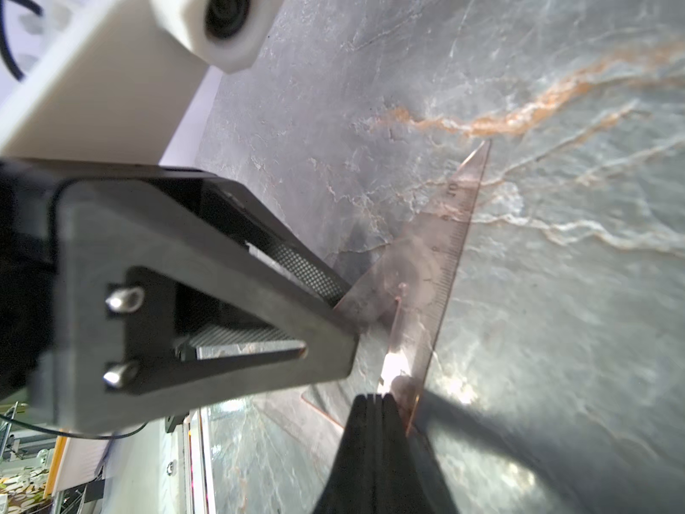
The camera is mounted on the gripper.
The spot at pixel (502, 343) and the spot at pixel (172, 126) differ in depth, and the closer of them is the spot at pixel (502, 343).
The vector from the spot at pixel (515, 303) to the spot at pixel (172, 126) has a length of 12.1cm.
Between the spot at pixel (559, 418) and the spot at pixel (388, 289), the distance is 6.2cm.
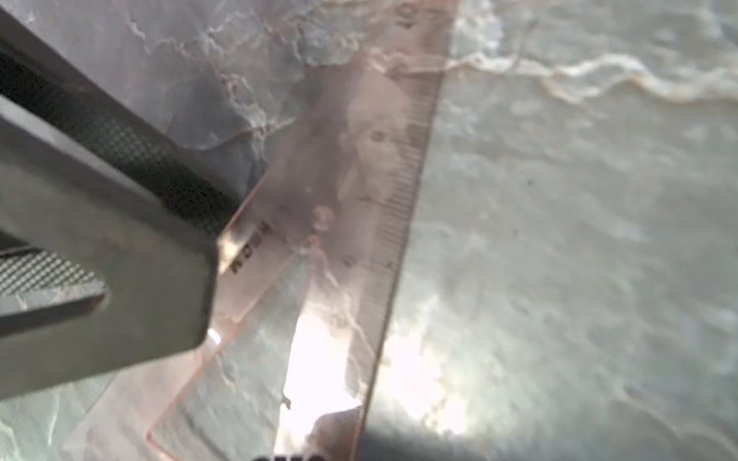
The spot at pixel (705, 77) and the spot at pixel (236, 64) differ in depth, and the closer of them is the spot at pixel (705, 77).
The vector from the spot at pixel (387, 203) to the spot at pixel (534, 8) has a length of 3.5cm.
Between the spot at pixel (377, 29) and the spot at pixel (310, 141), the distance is 2.3cm.
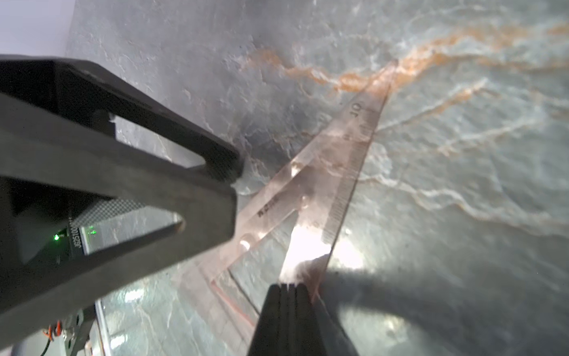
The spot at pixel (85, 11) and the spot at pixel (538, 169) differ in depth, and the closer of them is the spot at pixel (538, 169).
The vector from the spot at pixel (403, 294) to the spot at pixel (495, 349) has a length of 2.1cm.
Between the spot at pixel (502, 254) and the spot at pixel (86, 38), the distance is 43.4cm.
